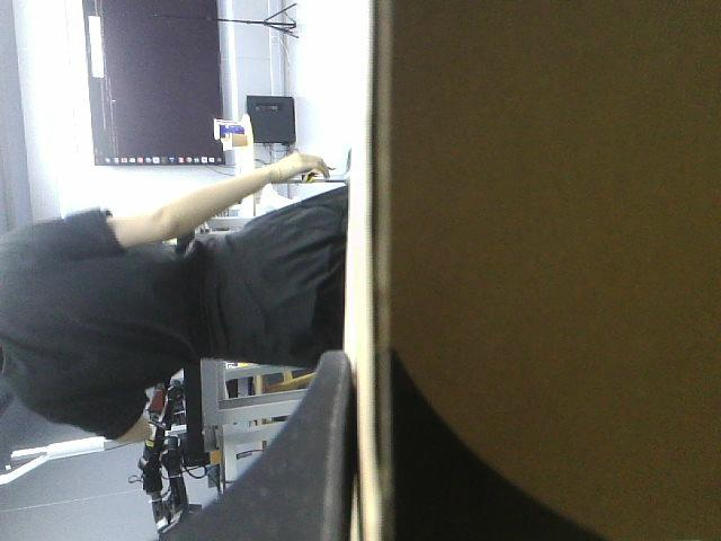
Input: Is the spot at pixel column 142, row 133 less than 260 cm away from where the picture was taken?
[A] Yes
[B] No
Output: [B]
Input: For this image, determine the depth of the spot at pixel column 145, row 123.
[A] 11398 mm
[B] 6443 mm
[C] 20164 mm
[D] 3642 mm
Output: [D]
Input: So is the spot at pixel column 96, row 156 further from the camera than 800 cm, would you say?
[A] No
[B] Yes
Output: [A]
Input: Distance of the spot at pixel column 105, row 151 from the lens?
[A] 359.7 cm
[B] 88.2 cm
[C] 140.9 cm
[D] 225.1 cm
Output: [A]
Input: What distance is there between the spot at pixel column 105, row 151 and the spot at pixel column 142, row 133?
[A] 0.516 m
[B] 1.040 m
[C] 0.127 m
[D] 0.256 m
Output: [D]
